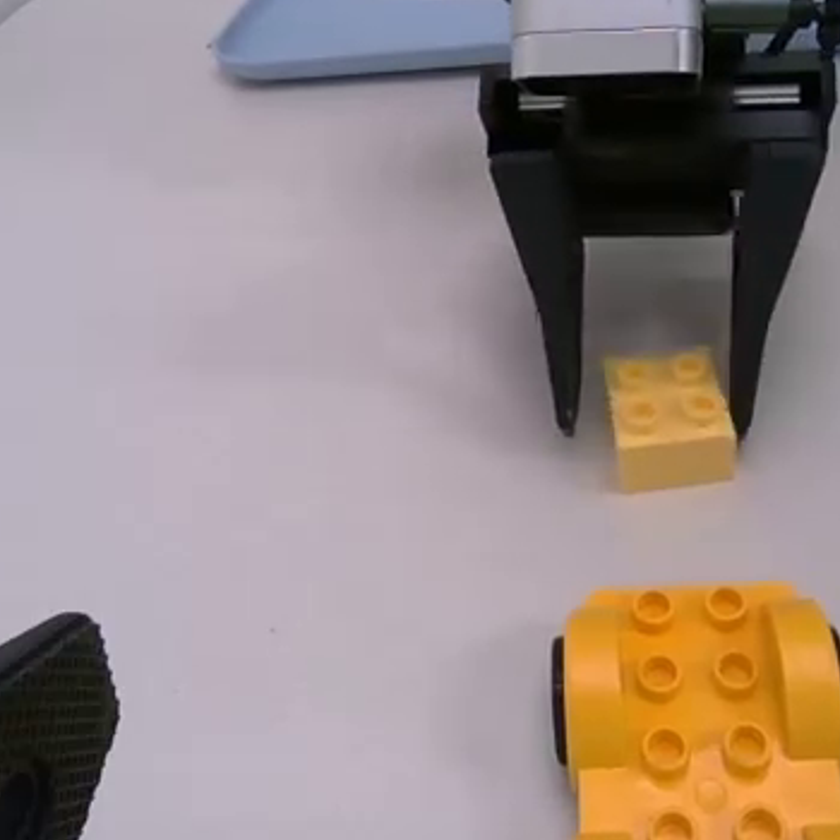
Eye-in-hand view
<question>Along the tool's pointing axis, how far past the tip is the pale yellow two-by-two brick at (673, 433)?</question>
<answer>14.5 centimeters</answer>
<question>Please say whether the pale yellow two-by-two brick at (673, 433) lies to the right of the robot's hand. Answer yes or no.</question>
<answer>yes</answer>
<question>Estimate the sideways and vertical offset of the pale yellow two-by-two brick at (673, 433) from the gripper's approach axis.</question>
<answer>3.1 centimeters right, 6.7 centimeters down</answer>
